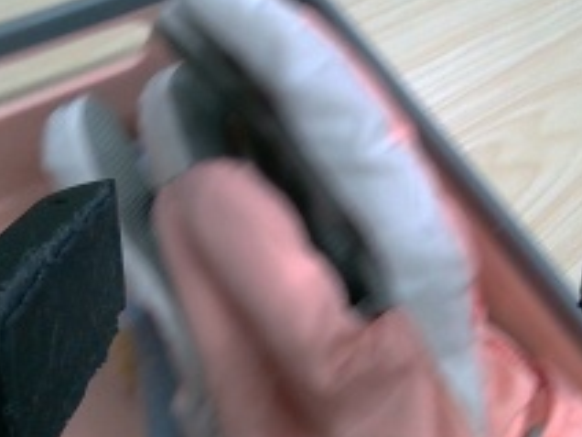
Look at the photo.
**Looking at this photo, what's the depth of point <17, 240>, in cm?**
7.4 cm

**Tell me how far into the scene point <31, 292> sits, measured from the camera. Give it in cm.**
6.8 cm

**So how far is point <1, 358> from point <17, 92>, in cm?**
24.2 cm

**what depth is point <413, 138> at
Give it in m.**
0.197 m

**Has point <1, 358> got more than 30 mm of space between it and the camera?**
yes

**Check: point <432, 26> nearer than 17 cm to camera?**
no

